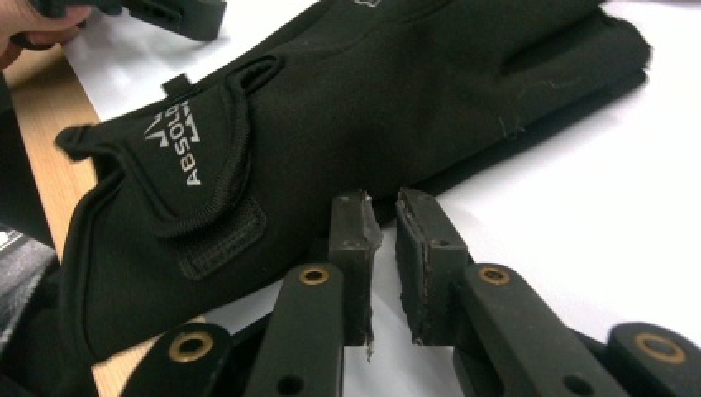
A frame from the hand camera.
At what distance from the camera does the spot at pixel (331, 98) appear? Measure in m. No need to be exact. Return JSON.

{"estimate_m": 0.10}

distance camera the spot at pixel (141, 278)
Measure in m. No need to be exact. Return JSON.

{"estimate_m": 0.10}

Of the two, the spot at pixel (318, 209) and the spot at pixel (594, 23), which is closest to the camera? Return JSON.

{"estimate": "spot at pixel (318, 209)"}

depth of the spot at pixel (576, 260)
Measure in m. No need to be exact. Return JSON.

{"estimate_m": 0.11}

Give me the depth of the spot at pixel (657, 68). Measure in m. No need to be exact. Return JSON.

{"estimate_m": 0.11}

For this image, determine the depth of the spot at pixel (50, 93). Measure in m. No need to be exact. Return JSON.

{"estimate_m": 0.22}

